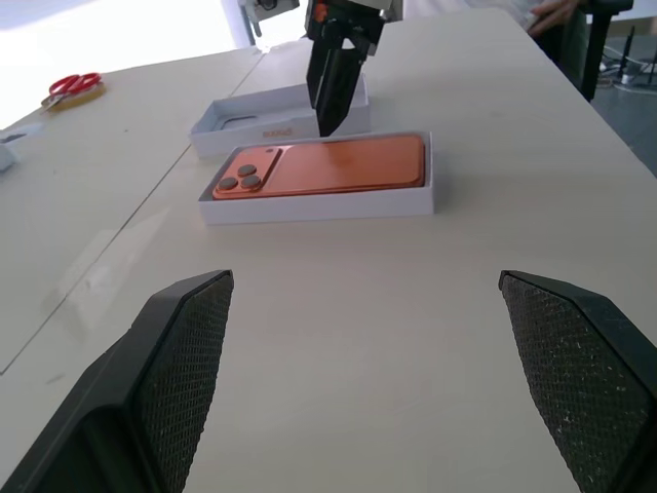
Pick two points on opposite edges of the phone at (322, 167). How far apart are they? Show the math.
Actual size ~ 15.7 cm
Edges: (220, 176), (424, 159)
Apparent size = sqrt((424 - 220)**2 + (176 - 159)**2) = 205 px
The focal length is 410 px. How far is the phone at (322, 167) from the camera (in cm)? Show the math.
Distance = focal length * actual size / apparent size = 410 * 15.7 / 205 = 31.4 cm
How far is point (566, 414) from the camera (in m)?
0.07
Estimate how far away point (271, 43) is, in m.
0.75
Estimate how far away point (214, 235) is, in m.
0.31
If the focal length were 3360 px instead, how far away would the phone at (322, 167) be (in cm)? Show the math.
Distance = focal length * actual size / apparent size = 3360 * 15.7 / 205 = 257.3 cm
